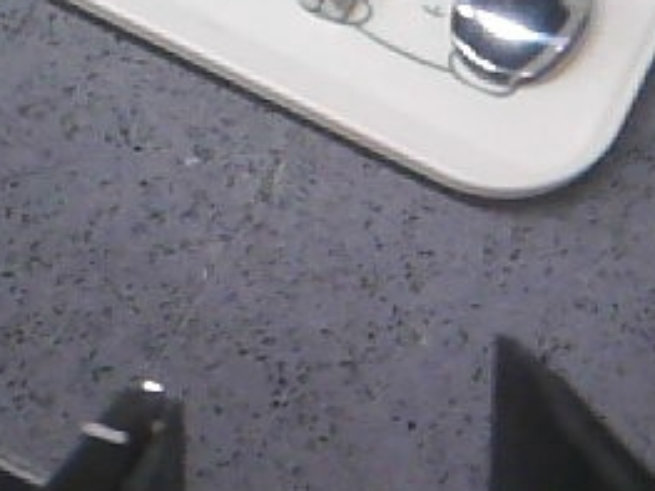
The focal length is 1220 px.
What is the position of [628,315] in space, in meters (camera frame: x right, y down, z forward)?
(0.075, 0.017, 0.307)

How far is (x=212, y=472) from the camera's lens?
284mm

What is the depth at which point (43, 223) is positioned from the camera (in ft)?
1.011

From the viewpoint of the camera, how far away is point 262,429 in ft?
0.948

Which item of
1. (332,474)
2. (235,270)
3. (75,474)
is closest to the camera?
(75,474)

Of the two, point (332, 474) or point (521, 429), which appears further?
point (332, 474)

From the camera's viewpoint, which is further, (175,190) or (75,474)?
(175,190)

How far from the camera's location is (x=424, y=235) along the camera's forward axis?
0.313 meters

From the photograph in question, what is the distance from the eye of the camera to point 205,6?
13.30 inches

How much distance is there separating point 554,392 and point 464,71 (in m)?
0.234

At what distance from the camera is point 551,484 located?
9.4 centimetres

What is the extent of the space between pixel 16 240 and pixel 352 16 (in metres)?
0.111

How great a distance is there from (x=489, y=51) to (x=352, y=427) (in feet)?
0.368

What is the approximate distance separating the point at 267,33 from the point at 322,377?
99mm

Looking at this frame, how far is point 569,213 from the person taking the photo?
318 millimetres

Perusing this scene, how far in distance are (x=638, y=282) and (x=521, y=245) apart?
0.099ft

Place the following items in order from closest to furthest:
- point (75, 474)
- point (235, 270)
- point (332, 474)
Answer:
point (75, 474) → point (332, 474) → point (235, 270)

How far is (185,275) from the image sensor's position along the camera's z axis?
30.4 cm

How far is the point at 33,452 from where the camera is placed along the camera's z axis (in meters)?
0.284

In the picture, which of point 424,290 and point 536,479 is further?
point 424,290

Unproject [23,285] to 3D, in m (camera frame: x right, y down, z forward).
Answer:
(-0.074, 0.010, 0.301)

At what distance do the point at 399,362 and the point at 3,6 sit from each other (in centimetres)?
14.7

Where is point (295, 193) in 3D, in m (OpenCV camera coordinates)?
(-0.008, -0.014, 0.316)
